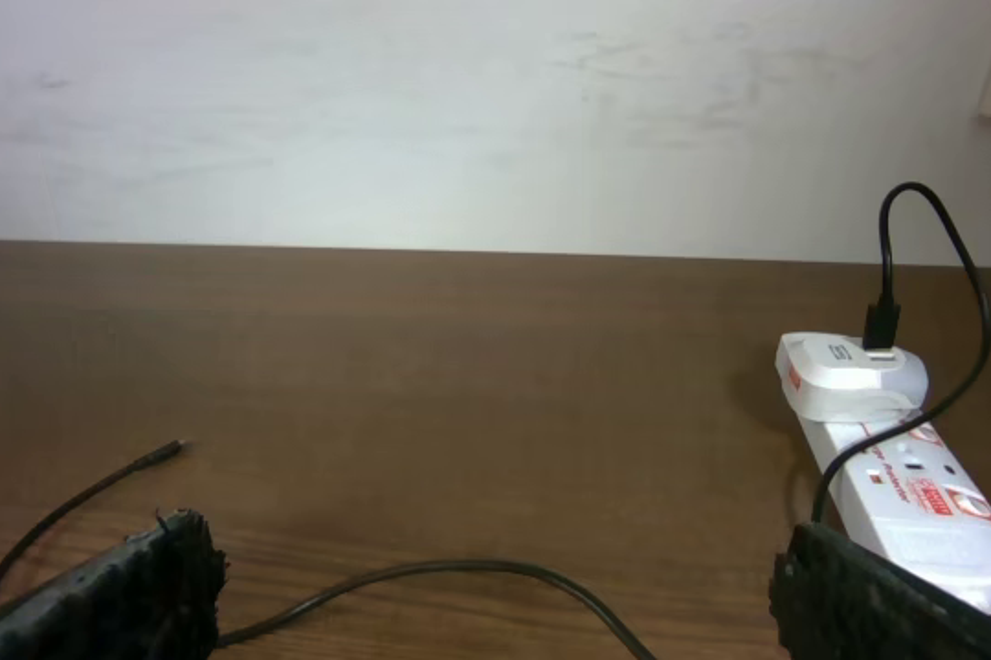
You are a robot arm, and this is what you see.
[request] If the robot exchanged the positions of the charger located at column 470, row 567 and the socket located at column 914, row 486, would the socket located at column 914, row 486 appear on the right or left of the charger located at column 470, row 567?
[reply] Left.
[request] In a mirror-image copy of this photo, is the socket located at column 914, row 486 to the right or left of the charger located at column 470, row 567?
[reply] Left.
